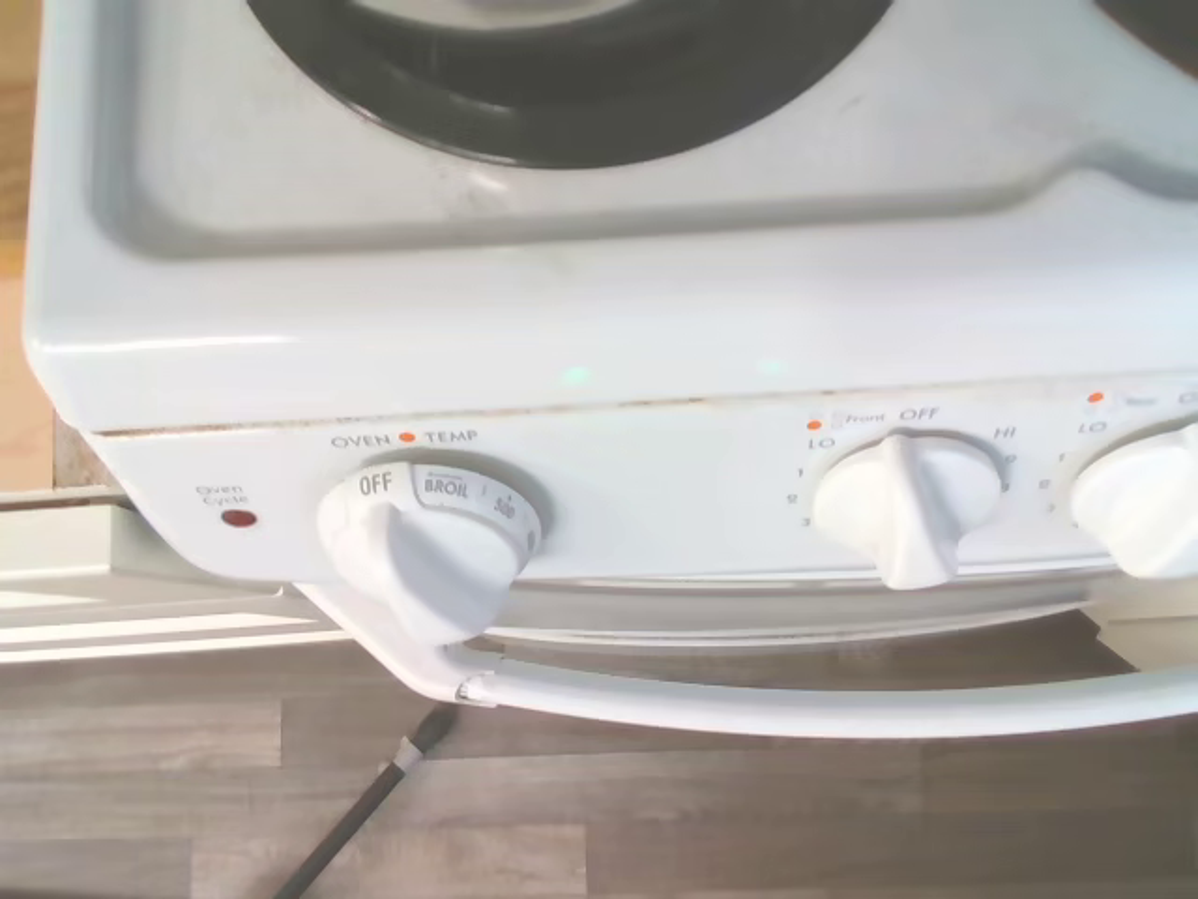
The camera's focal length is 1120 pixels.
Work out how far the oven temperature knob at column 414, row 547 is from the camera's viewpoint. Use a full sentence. From the viewpoint of this photo, the oven temperature knob at column 414, row 547 is 288 mm away.
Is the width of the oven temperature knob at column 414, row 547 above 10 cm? no
